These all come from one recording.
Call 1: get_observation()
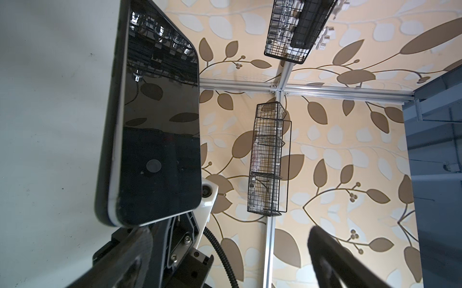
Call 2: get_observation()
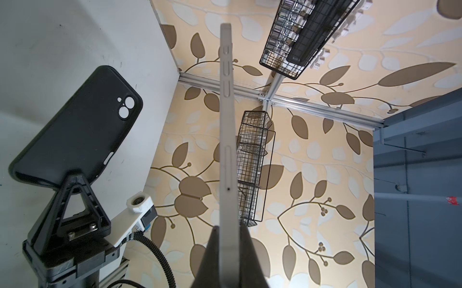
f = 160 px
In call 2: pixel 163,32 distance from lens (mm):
535
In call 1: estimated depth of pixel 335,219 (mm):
618
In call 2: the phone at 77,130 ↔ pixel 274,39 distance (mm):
320
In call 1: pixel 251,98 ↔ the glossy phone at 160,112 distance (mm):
704
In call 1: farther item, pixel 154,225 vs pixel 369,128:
pixel 369,128
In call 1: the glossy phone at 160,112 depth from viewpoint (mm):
108
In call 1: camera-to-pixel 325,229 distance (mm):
613
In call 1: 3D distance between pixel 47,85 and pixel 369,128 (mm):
965
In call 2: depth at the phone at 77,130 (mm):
182
